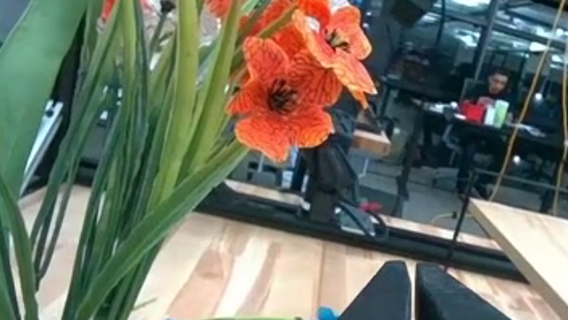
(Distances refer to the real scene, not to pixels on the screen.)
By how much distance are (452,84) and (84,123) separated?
4.13 m

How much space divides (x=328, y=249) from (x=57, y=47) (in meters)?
0.58

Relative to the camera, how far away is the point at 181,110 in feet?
0.54

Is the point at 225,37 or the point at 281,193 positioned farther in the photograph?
the point at 281,193

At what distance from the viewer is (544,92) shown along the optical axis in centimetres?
392.2

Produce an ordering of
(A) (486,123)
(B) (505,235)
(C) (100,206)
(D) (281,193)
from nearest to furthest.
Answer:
(C) (100,206) → (B) (505,235) → (D) (281,193) → (A) (486,123)

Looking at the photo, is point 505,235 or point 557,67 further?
point 557,67

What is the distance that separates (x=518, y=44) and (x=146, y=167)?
4.27 metres

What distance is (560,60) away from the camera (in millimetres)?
3865

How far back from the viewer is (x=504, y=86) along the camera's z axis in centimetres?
397.7

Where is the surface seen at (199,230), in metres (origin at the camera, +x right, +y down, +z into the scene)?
(-0.106, 0.091, 0.700)

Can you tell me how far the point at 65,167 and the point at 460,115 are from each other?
371.7 centimetres

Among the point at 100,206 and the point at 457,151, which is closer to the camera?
the point at 100,206

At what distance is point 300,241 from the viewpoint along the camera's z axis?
0.73 meters

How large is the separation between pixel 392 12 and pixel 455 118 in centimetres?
313.4

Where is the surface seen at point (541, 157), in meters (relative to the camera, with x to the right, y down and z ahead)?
(1.918, -0.027, 3.690)

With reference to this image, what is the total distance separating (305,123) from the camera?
15.4 cm

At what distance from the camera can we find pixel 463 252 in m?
0.76

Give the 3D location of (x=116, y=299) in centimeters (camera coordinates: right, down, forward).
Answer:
(-5.5, 4.7, 18.4)

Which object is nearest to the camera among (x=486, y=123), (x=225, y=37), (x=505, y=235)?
(x=225, y=37)

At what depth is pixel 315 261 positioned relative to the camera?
0.67 m

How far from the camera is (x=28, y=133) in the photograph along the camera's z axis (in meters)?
0.18
